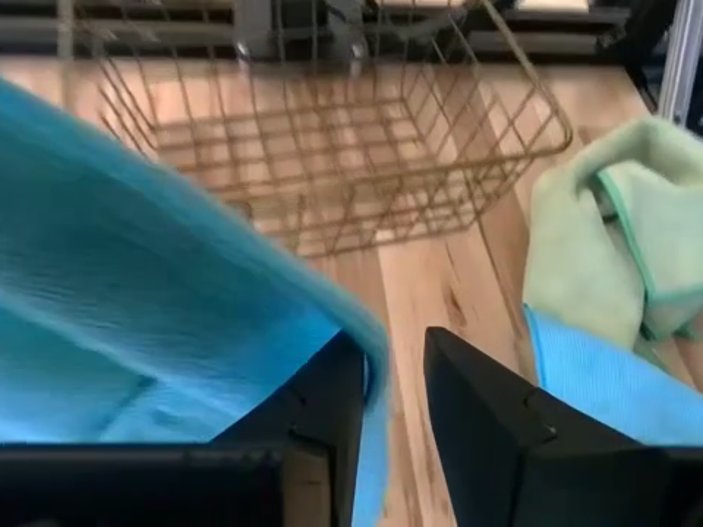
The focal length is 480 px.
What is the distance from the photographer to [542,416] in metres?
0.065

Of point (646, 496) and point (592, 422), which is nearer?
point (646, 496)

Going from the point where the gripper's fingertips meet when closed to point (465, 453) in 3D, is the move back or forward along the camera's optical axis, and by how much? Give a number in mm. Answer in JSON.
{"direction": "back", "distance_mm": 32}

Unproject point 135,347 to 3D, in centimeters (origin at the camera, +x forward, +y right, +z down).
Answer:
(11.2, -5.1, 2.0)

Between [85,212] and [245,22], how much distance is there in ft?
1.234

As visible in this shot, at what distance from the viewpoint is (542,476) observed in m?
0.053

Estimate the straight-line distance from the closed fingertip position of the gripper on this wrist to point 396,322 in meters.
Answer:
0.216

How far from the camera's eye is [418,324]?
1.066 feet

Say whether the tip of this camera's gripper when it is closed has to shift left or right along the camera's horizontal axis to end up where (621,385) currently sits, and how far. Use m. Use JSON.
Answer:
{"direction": "right", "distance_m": 0.160}

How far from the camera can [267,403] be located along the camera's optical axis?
2.71 inches

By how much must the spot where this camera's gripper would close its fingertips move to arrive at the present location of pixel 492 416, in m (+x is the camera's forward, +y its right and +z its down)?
(-0.043, 0.008, 0.001)

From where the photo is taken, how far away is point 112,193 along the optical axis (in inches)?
3.67

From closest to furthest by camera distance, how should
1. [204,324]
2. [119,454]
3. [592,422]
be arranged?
[119,454] → [592,422] → [204,324]

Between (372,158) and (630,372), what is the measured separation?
241mm

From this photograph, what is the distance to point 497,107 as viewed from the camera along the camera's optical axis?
17.13 inches

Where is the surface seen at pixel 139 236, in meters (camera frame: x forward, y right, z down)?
(0.099, -0.044, -0.006)

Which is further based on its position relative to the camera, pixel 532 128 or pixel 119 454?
pixel 532 128

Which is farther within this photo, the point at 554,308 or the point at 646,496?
the point at 554,308

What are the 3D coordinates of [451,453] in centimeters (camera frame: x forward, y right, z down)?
(8.4, 1.8, 3.4)

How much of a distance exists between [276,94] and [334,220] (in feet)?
0.444

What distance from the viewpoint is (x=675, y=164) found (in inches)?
13.04

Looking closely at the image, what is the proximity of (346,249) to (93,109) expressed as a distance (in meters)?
0.234

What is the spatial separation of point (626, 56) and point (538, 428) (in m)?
0.543

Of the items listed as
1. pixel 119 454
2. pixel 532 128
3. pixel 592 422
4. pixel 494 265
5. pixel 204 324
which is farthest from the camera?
pixel 532 128

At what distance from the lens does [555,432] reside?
6.0cm

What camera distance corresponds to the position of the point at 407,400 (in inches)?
11.82
